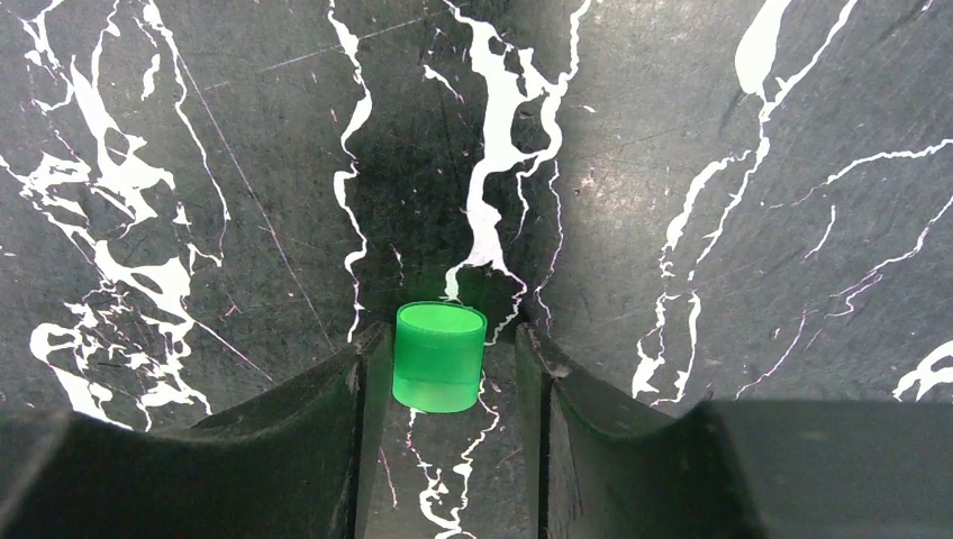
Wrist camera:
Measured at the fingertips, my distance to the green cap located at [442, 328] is 1.2 centimetres.
